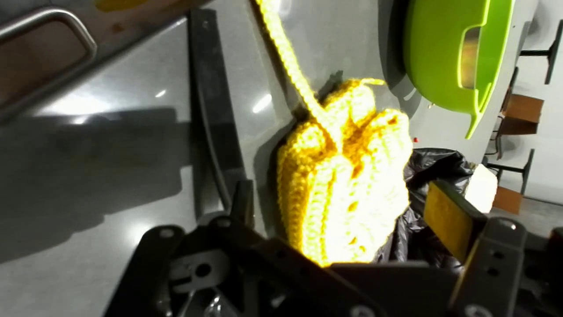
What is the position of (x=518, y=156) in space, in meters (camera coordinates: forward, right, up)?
(4.288, 3.144, 0.021)

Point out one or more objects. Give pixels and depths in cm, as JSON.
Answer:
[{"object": "long-handled black spoon", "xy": [220, 99], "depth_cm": 18.0}]

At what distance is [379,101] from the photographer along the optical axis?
358 millimetres

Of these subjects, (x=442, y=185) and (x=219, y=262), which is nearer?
(x=219, y=262)

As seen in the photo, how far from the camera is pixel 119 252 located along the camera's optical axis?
15.7cm

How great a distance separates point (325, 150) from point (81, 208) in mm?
160

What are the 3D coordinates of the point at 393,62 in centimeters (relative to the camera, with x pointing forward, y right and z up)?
(36.9, 12.8, 11.0)

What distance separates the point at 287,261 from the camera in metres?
0.088

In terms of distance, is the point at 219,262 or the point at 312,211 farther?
the point at 312,211

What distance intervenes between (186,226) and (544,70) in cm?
454.9

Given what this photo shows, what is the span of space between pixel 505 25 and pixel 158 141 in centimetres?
45.1

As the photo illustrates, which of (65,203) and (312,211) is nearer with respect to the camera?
(65,203)

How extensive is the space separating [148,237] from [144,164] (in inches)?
2.41

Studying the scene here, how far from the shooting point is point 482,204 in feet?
2.941

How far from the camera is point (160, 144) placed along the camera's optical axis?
0.162 meters

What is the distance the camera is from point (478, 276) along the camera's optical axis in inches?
3.23

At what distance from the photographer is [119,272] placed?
15.9cm

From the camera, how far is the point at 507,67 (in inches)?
49.79
